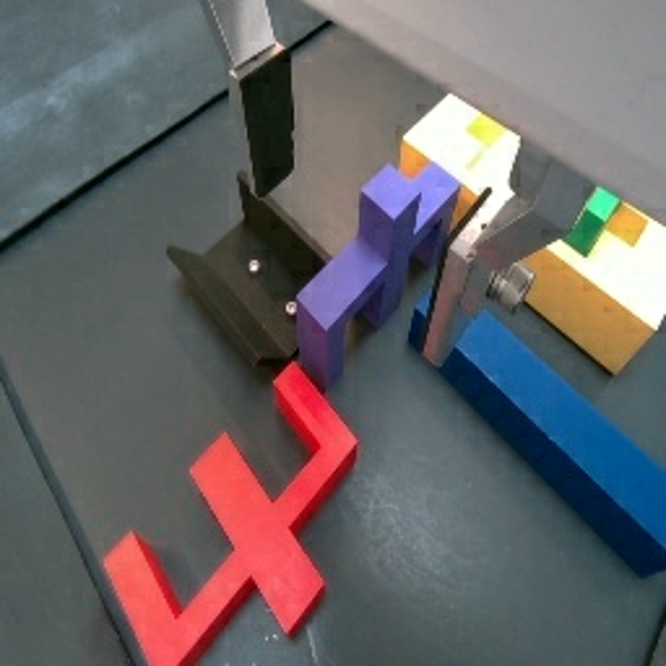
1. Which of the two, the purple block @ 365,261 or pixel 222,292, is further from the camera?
Pixel 222,292.
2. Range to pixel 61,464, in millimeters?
300mm.
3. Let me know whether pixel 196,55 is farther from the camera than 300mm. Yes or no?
Yes.
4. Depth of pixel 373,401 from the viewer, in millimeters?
320mm.
